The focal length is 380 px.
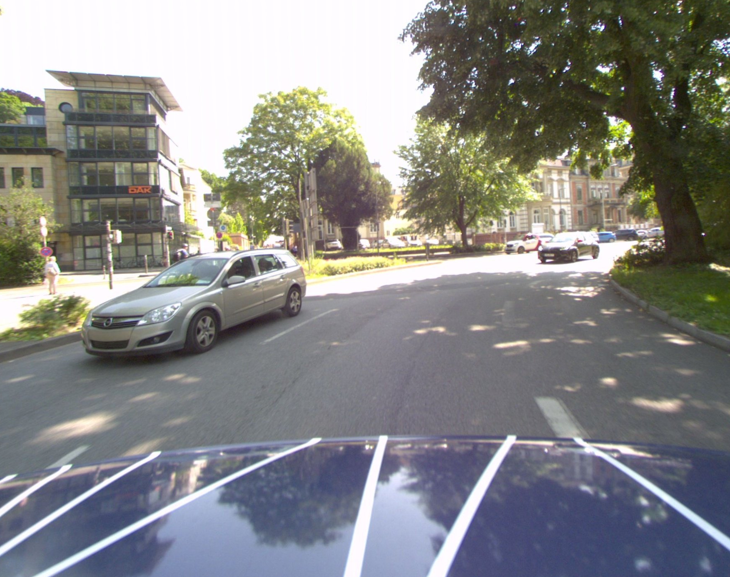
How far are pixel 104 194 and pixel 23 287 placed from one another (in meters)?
14.3

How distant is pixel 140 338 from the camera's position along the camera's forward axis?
5247 mm

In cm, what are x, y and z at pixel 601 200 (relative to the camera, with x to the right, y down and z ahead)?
(3867, -1430, 5839)

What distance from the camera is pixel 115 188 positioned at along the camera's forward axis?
35.2 metres

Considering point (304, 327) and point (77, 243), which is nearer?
point (304, 327)

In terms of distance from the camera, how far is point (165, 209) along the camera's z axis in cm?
3688

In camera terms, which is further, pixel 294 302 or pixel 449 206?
pixel 449 206

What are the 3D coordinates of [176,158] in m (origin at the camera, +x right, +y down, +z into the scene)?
(-20.57, -14.38, 41.45)

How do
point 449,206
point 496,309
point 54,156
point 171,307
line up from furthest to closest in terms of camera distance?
point 54,156, point 449,206, point 496,309, point 171,307

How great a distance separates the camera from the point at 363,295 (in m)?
12.0

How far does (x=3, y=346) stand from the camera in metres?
6.97

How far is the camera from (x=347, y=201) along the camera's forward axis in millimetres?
38777

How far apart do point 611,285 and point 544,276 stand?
339 centimetres

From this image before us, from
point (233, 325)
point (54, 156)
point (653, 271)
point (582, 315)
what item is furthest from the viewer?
point (54, 156)

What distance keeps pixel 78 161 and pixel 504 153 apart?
36940mm

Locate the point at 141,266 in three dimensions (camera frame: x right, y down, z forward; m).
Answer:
(-20.51, -2.14, 36.19)

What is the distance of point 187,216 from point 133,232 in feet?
80.9

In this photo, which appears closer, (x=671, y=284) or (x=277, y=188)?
(x=671, y=284)

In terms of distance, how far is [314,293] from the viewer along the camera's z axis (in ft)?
42.8

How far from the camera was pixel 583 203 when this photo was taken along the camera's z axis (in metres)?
59.8

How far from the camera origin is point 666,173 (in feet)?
32.5

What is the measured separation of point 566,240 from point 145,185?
35.9m

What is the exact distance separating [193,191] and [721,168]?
66.3 m
